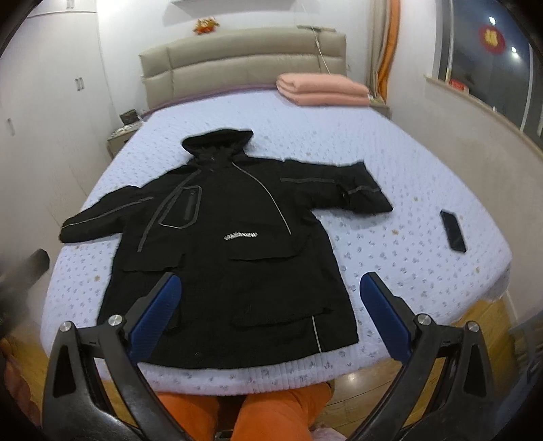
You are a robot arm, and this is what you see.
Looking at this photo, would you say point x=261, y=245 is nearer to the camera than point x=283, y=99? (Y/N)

Y.

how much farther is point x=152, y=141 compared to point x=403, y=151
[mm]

174 mm.

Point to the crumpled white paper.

I'd need a view that shows the crumpled white paper, and this one doesn't.

